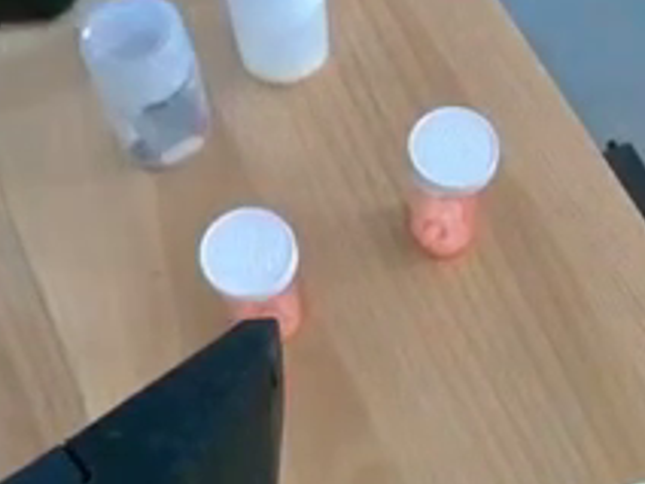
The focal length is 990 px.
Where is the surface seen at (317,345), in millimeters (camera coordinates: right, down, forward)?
(-1, 34, 329)

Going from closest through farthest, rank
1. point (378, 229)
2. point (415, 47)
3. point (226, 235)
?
1. point (226, 235)
2. point (378, 229)
3. point (415, 47)

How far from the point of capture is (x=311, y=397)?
1.057 feet

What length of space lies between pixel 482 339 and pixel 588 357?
1.41 inches

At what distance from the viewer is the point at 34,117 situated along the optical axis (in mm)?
364

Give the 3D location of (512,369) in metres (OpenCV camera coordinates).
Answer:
(0.063, 0.042, 0.323)

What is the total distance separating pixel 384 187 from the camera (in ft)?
1.144

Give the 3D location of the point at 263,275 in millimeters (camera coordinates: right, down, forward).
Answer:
(-15, 9, 273)

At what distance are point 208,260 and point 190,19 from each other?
0.139 metres

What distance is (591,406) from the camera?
31.7 centimetres

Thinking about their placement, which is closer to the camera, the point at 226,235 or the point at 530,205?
the point at 226,235

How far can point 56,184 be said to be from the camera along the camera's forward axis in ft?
1.158

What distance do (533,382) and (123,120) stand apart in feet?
0.528

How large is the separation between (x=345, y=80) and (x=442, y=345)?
0.106m

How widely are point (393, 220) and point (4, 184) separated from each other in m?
0.137

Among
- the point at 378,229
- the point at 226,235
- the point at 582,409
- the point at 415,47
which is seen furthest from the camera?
the point at 415,47

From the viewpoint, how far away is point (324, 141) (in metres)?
0.356

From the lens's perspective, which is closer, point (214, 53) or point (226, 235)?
point (226, 235)

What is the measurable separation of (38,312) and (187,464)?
0.439m

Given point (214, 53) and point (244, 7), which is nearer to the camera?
point (244, 7)

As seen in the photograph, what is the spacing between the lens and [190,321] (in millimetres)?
333

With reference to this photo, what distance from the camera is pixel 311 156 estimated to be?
13.95 inches

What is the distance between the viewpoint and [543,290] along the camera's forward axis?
0.332 metres
